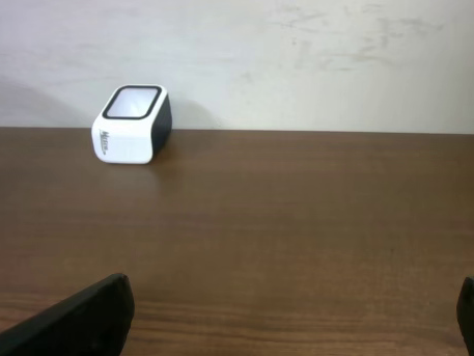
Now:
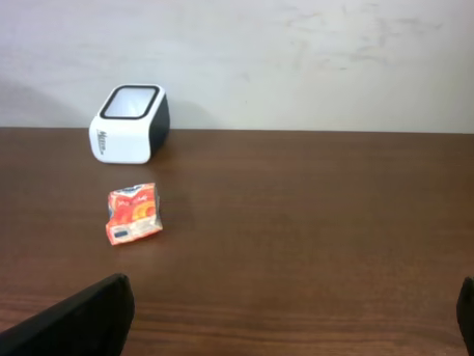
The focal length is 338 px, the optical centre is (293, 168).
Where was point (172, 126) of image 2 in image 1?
[174, 126]
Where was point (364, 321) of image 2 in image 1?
[366, 321]
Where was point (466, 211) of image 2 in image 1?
[468, 212]
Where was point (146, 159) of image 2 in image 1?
[148, 159]
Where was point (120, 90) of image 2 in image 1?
[123, 91]
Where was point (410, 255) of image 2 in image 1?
[412, 256]
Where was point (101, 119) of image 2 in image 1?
[103, 120]
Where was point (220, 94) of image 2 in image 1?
[222, 95]
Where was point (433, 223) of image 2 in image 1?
[434, 224]
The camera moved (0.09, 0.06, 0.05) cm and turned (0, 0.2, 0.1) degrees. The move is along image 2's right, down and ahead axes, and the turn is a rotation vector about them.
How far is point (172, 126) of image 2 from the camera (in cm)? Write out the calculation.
In image 1: (174, 126)
Lens distortion: small
With the camera's turn undone = (174, 126) rotated by (0, -0.2, -0.1) degrees = (173, 126)
Shift in x = 173 − 172 = 1 px, too small to triangulate
Depth by eye ≈ 63.6 cm
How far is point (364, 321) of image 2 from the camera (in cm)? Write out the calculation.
In image 1: (366, 321)
Lens distortion: small
With the camera's turn undone = (366, 321) rotated by (0, -0.2, -0.1) degrees = (365, 321)
Shift in x = 365 − 364 = 1 px, too small to triangulate
Depth by eye ≈ 28.2 cm
